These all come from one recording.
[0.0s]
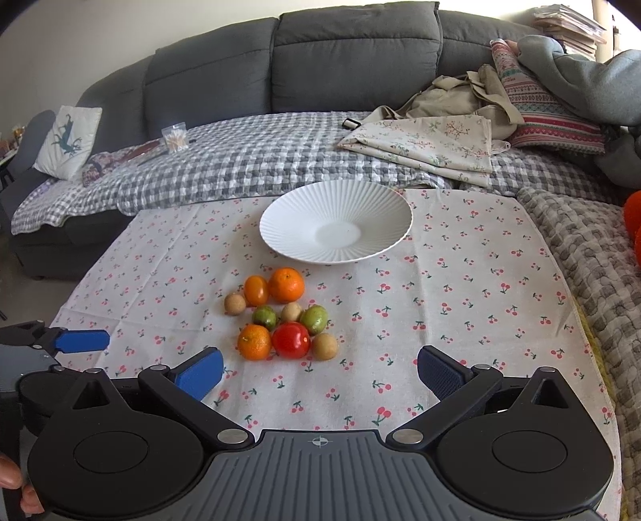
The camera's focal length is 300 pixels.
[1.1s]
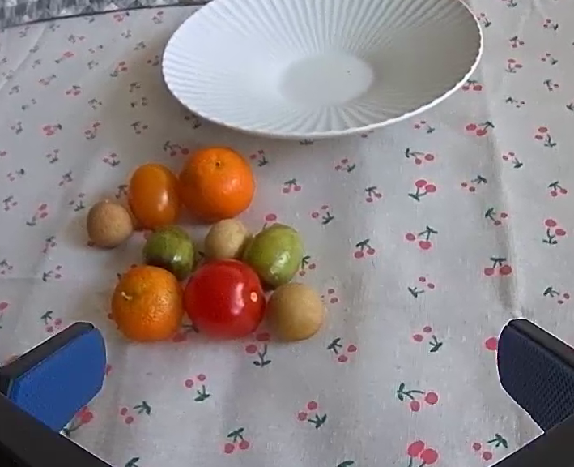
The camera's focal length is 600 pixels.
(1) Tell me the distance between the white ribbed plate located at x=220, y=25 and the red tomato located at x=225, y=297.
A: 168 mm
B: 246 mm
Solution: B
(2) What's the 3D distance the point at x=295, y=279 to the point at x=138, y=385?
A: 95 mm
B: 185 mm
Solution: A
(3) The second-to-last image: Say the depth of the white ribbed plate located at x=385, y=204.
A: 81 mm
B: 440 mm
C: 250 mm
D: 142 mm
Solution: B
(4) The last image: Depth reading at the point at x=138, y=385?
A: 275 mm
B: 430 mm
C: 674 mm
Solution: A
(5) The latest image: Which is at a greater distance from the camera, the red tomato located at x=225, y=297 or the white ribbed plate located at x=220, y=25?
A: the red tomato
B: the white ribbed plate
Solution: B
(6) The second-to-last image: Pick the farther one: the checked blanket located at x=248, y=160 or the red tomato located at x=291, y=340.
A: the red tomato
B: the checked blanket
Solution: B
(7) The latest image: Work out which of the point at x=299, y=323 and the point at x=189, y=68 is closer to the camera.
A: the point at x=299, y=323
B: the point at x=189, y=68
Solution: A
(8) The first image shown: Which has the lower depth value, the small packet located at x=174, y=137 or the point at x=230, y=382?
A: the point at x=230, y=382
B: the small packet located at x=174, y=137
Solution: A
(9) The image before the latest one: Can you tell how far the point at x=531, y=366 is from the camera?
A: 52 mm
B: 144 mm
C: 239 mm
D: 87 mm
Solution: C
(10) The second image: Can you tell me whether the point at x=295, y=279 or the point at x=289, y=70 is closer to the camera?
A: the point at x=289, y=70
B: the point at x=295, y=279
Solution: B
